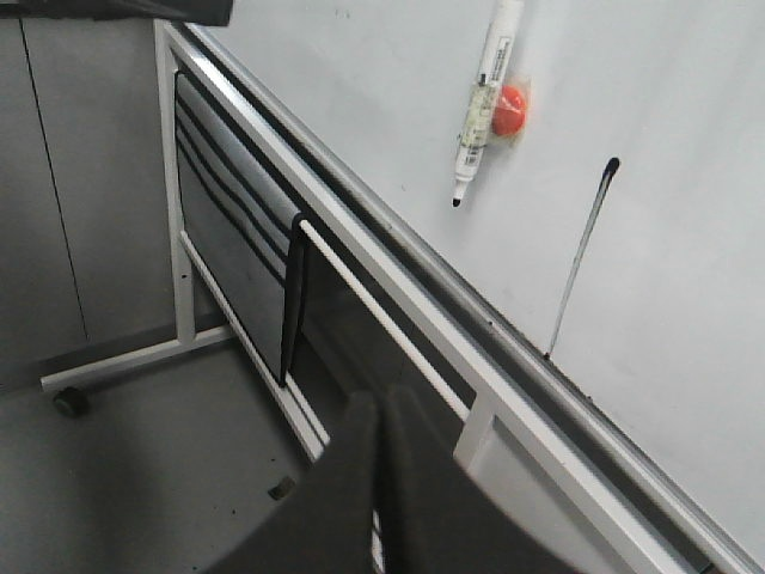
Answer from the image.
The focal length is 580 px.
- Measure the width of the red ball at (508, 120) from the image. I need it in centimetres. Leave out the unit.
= 1.7
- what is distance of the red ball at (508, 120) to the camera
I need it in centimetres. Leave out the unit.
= 33.8
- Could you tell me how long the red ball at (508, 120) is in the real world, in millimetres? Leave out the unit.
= 27
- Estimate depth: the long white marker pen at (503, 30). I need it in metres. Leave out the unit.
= 0.328
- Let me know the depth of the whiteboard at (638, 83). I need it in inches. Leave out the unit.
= 10.8
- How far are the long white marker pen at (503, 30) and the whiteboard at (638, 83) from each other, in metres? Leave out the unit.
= 0.088
